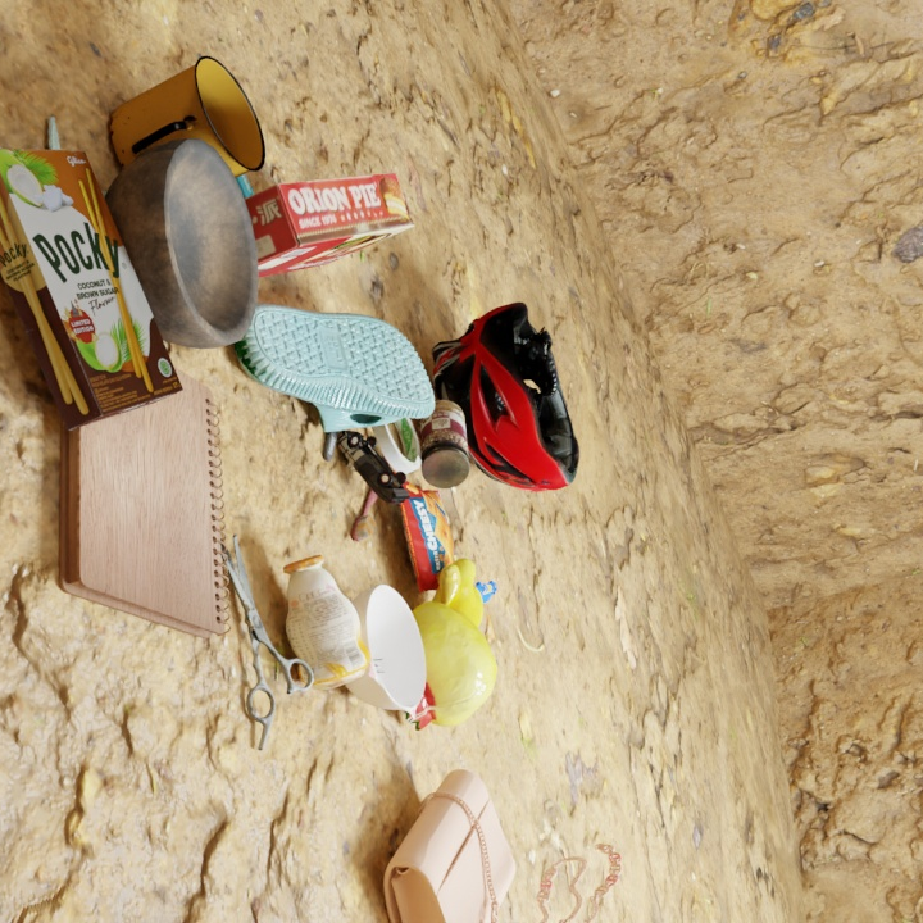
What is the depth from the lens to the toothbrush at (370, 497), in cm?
123.9
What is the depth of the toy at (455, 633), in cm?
119.5
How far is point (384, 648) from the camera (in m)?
1.049
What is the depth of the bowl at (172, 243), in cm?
92.7
